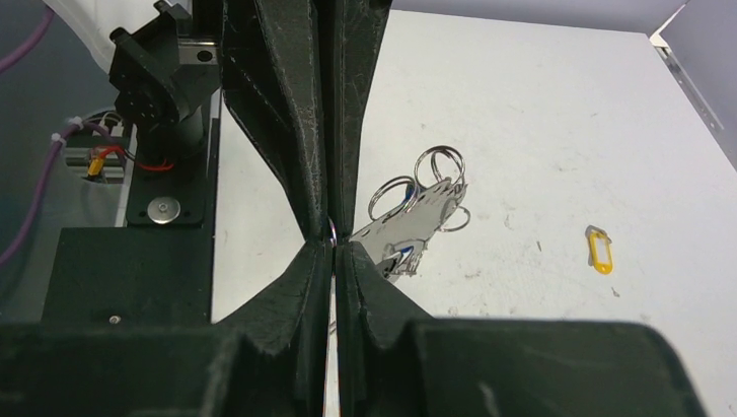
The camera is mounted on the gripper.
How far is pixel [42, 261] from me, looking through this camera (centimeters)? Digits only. 36
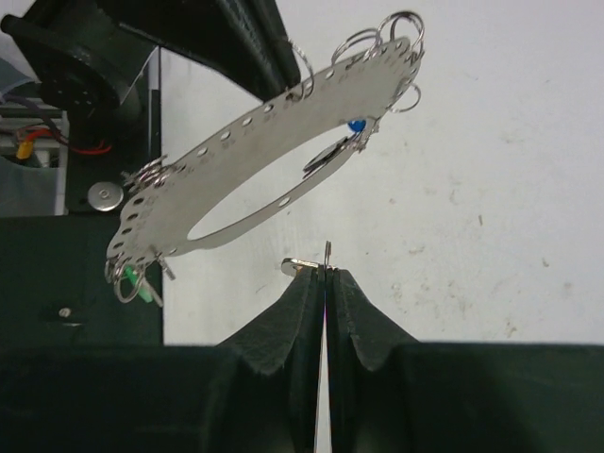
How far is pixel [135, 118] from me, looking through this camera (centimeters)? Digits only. 40
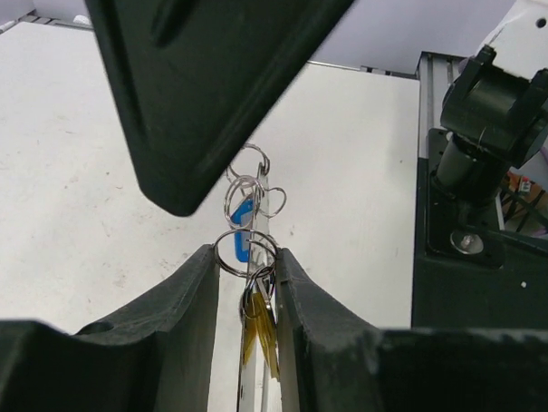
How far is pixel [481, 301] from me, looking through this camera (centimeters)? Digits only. 34
